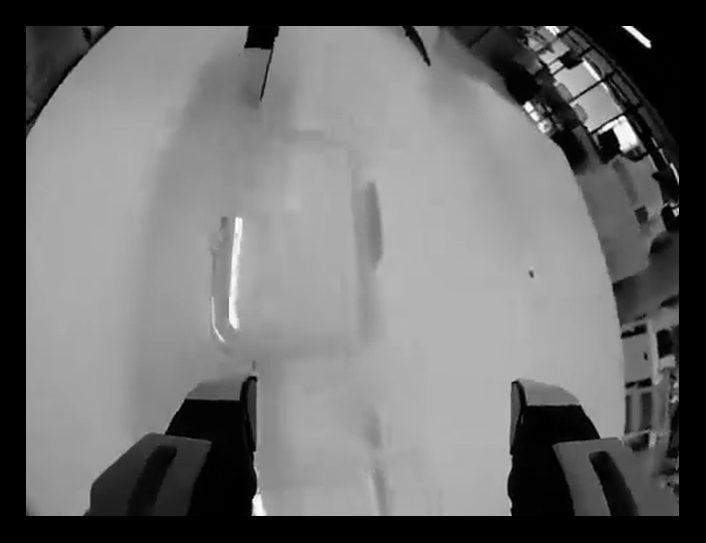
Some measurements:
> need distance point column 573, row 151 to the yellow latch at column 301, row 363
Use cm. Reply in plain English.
My estimate is 467.4 cm.
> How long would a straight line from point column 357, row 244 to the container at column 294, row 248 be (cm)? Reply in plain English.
approx 4.8 cm
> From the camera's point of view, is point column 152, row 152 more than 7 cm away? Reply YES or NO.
YES
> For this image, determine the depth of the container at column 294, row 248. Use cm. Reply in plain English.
It's roughly 18.5 cm from the lens.
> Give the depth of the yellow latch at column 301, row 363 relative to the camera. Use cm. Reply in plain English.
Estimated at 16.2 cm.
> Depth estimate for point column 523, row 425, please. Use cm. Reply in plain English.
Roughly 6.9 cm from the viewpoint.
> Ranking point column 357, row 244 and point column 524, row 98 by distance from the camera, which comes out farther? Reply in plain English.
I think point column 524, row 98.
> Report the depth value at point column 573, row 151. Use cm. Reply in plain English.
Roughly 294.2 cm.
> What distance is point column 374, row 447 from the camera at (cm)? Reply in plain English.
Somewhere near 16.5 cm.
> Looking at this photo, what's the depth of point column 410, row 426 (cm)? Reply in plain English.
Depth: 18.1 cm.
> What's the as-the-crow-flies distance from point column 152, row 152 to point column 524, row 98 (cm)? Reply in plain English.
About 502.5 cm apart.
